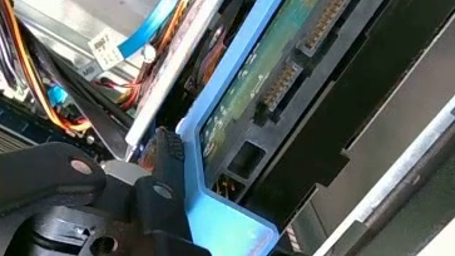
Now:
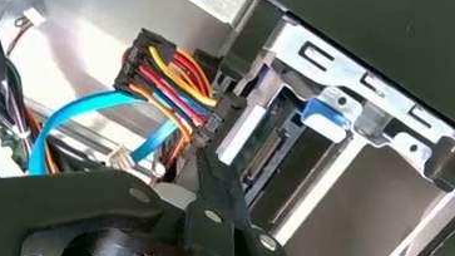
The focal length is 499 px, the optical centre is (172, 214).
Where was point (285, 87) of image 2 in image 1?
out of view
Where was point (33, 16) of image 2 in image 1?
out of view
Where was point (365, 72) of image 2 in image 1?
out of view
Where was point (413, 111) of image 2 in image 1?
out of view
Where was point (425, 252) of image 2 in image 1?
out of view
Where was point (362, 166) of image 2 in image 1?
hidden
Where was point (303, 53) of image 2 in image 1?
out of view
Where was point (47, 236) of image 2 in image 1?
on the gripper
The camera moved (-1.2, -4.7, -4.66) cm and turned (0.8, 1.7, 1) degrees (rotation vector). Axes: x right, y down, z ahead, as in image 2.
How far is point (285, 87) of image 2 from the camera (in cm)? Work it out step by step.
Same point in image 1: out of view, so can't triangulate
Depth ≈ 19.3 cm
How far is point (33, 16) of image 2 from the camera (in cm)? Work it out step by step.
Same point in image 1: out of view, so can't triangulate
Depth ≈ 30.7 cm
